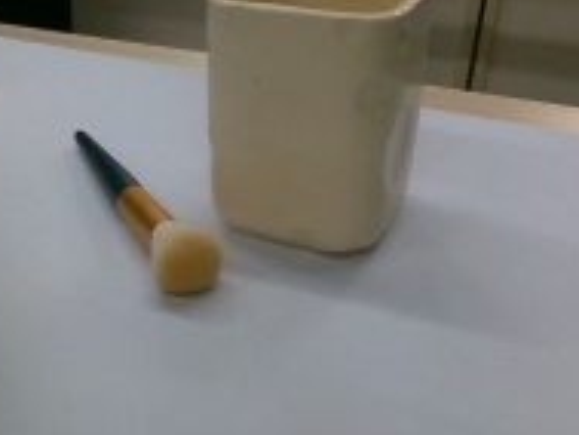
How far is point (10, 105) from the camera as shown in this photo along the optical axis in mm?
446

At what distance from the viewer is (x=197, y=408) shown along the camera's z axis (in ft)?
0.730

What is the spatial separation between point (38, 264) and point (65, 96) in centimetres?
21.2

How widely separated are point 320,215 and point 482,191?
113 mm

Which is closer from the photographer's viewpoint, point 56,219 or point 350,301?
point 350,301

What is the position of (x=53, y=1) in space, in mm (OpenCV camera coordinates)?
(-518, -475, 1408)

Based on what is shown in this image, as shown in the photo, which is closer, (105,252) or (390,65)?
(390,65)

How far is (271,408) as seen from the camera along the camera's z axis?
225 millimetres

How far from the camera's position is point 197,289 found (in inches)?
10.68

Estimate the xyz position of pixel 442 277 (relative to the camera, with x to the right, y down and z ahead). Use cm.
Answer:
(6.4, 2.5, 29.4)

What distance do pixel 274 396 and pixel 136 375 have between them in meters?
0.050

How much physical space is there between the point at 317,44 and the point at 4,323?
16.3cm

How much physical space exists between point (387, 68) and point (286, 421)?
0.436ft

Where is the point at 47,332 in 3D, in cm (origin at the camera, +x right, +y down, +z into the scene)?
(-9.4, 4.5, 25.0)

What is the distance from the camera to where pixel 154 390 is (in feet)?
0.749

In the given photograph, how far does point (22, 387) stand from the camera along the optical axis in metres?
0.226

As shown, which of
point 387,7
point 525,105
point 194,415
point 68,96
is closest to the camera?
point 194,415

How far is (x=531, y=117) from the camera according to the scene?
1.617 ft

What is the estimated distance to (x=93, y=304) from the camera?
26.6 centimetres

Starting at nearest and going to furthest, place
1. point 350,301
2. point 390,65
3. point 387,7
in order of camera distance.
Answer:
point 390,65 → point 350,301 → point 387,7

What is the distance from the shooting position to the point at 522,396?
0.236 metres

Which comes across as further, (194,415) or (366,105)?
(366,105)

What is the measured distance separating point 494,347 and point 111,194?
0.189m
